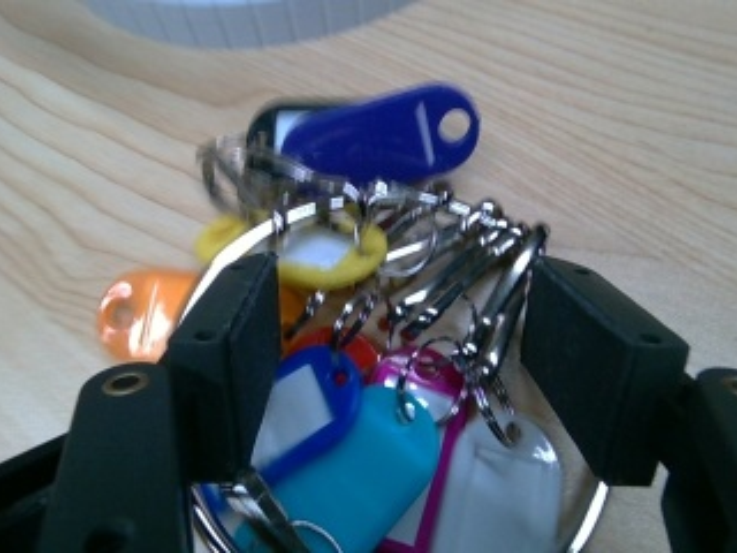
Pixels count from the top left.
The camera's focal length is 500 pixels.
What is the depth value of the spot at (618, 528)?
a) 16.4 centimetres
b) 5.4 centimetres
c) 9.4 centimetres
d) 3.1 centimetres
c
What distance separates the spot at (383, 141) from the camera?
a) 11.5 centimetres
b) 7.0 centimetres
a
how far apart the spot at (643, 24) and the spot at (618, 528)
a) 28.8 centimetres
b) 6.5 centimetres
c) 3.1 centimetres
d) 13.6 centimetres
d
what depth is the spot at (726, 457) at
a) 3.3 centimetres
b) 5.5 centimetres
b
Which one is farther, camera-wise: the spot at (480, 395) or the spot at (139, 210)?
a) the spot at (139, 210)
b) the spot at (480, 395)
a
Does the spot at (692, 240) appear closer to the camera than the spot at (643, 24) in this picture?
a) No
b) Yes
b
